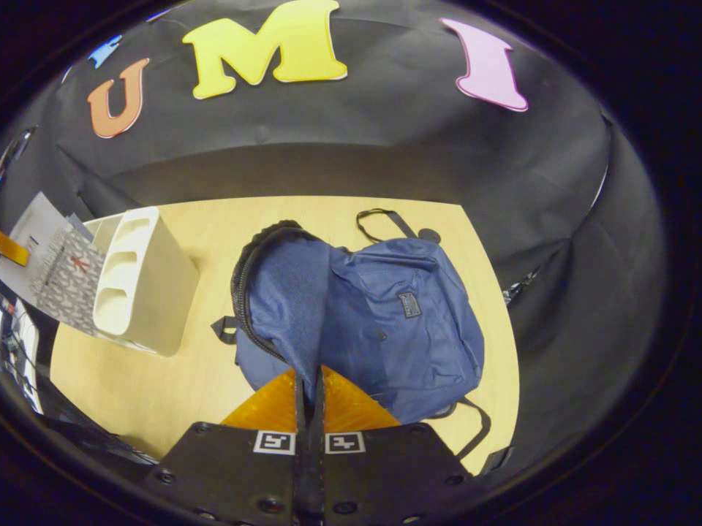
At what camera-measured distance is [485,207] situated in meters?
0.535

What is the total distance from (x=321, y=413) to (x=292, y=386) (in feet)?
0.103

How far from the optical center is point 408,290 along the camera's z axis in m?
0.368

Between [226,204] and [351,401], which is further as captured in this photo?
[226,204]

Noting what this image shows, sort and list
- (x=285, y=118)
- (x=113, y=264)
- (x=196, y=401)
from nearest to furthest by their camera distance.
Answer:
(x=113, y=264) < (x=196, y=401) < (x=285, y=118)

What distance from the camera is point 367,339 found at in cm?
30.4

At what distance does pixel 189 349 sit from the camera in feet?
1.012

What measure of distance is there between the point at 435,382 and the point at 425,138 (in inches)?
18.92

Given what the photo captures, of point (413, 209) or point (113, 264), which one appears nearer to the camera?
point (113, 264)

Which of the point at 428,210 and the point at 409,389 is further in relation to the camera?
the point at 428,210

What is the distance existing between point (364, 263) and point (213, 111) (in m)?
0.491

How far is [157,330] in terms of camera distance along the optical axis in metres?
0.250

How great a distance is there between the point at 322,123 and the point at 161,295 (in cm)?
45.6

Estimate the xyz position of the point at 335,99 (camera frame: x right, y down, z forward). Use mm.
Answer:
(-13, -353, 346)

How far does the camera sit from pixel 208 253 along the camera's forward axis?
0.439 m

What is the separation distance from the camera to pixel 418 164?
45.8cm

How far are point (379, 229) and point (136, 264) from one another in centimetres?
46.1

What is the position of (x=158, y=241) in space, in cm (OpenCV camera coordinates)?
(-27.8, -3.9, 25.8)

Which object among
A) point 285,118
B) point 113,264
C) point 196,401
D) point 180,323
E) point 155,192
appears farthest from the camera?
point 155,192

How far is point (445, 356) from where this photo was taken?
0.954ft

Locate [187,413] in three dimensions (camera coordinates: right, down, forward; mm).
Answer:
(-251, 280, 235)

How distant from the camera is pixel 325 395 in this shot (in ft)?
0.335

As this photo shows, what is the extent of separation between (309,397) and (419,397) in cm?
21.9
